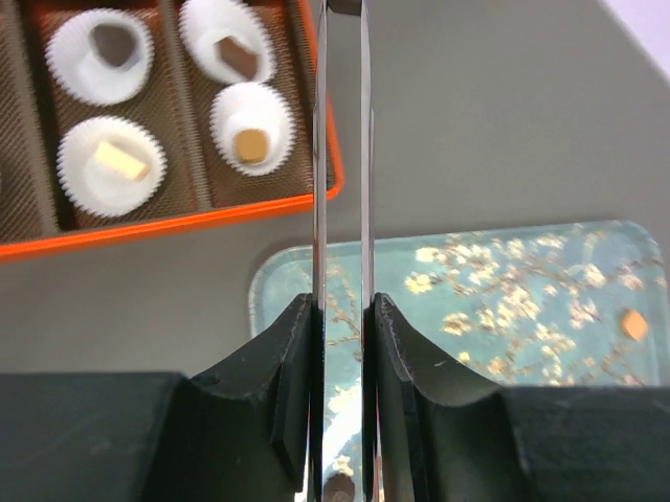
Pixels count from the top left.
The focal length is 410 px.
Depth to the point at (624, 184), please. 47.0 centimetres
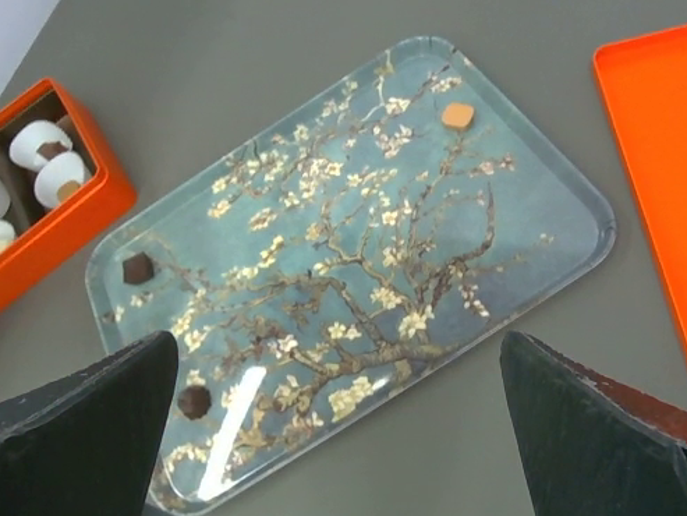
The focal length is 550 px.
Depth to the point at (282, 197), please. 54.9 centimetres
